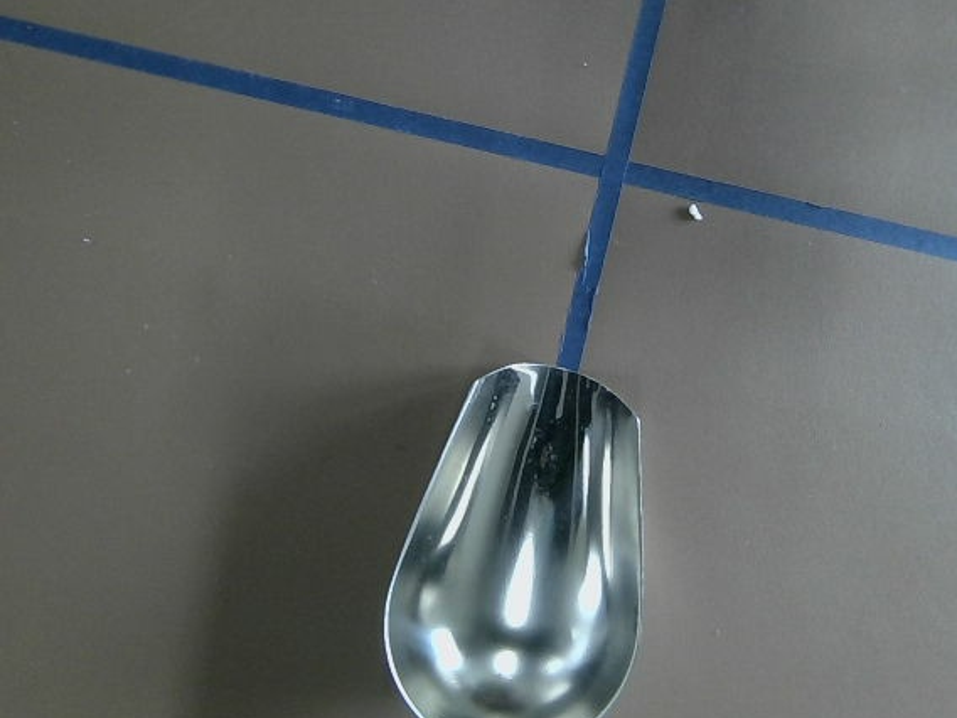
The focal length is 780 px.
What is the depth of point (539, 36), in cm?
34.1
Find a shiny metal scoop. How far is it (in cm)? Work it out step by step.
Location: (514, 592)
Endpoints: (413, 524), (640, 600)
Span in pixels = sqrt((640 - 413)**2 + (600 - 524)**2) = 239 px
True span ~ 9.6 cm
Depth = focal length * true span / span in pixels = 780 * 9.6 / 239 = 31.3 cm
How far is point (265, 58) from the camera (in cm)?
33.9
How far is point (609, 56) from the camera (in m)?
0.341
